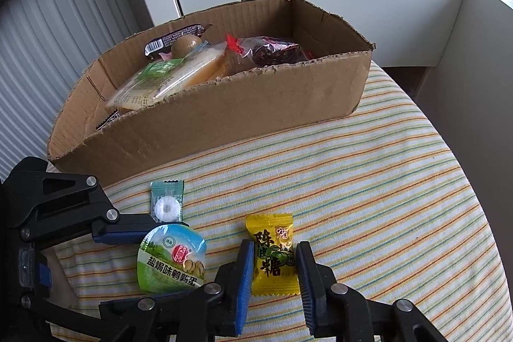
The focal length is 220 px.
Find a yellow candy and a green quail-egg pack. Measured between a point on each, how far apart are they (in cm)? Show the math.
Yellow candy: at (273, 255), depth ≈ 11.8 cm
Green quail-egg pack: at (171, 258), depth ≈ 10.7 cm
Gap across the image ≈ 5.6 cm
Depth gap = 11.8 - 10.7 = 1.1 cm
Distance = √(gap across the image² + depth gap²) = √(5.6² + 1.1²) = 5.7 cm
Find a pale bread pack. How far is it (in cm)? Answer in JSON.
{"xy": [172, 76], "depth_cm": 13.6}
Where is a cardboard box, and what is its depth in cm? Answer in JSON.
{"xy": [236, 109], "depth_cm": 12.5}
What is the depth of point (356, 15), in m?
0.275
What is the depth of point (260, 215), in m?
0.138
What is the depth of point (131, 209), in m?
0.144
